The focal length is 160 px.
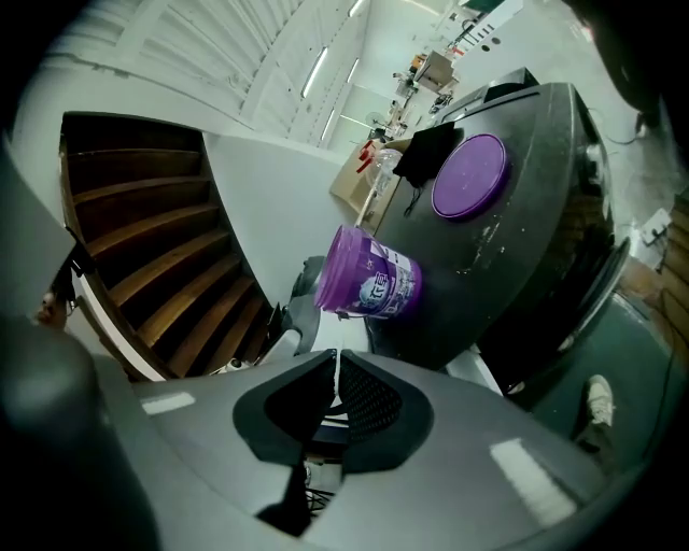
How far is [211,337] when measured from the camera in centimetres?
95.2

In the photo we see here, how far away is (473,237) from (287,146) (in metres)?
1.597

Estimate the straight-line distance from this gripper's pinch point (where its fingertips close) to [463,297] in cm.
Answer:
18.2

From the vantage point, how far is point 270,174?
1.283 m

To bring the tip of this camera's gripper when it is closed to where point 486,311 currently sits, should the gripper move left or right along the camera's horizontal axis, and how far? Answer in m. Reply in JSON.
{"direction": "right", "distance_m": 0.168}

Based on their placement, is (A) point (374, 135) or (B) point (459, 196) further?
(A) point (374, 135)

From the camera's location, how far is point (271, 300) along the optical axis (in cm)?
186.8

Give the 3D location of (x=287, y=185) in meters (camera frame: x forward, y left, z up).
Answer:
(1.339, 0.483, 0.756)

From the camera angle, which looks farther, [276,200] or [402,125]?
[402,125]

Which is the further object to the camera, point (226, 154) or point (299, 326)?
point (226, 154)

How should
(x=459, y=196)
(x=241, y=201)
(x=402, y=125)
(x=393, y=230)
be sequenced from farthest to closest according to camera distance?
(x=402, y=125)
(x=241, y=201)
(x=393, y=230)
(x=459, y=196)

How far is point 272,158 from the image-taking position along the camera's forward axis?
1233 mm

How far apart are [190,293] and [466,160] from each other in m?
1.525

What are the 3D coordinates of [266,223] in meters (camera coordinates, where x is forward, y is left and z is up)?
(1.452, 0.719, 0.441)

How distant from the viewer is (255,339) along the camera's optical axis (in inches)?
59.18

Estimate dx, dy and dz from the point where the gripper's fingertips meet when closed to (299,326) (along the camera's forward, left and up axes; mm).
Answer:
(428, 137, -145)

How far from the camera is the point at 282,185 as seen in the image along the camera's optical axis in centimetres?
133.3

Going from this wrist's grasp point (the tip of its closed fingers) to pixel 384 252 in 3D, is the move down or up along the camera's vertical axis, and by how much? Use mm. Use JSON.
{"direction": "up", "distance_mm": 81}

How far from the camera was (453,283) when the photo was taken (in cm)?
20.4

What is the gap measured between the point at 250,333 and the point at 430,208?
5.764 feet

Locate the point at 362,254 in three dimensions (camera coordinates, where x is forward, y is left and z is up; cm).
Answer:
(24.1, -3.1, 2.2)

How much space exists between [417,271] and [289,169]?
147.9cm

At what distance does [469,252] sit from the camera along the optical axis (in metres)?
0.189

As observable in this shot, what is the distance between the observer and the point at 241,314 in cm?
145.4

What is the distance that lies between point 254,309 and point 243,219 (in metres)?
0.931

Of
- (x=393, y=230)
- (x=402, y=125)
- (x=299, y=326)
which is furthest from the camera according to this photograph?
(x=402, y=125)

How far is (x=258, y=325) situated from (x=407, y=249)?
182.7cm
